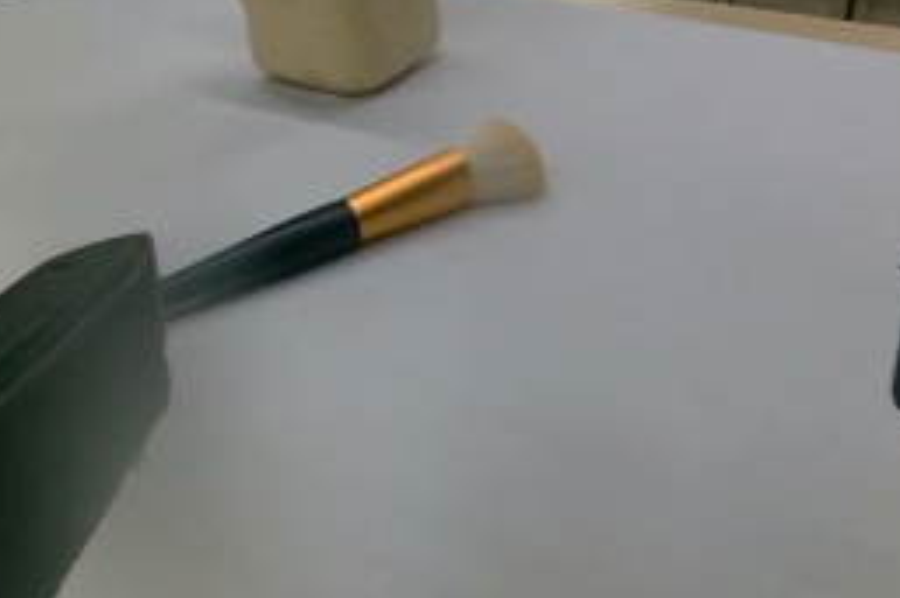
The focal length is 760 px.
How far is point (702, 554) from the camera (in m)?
0.164
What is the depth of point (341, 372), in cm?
21.7
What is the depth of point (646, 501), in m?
0.176
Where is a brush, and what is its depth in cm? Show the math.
Pixel: (485, 169)
Edges: (180, 270), (535, 150)
Size in the image = √((535 − 180)² + (270 − 150)²) = 375 px
Actual size ≈ 12.8 cm
Distance from the camera = focal length × actual size ÷ size in the image = 760 × 12.8 ÷ 375 = 25.9 cm
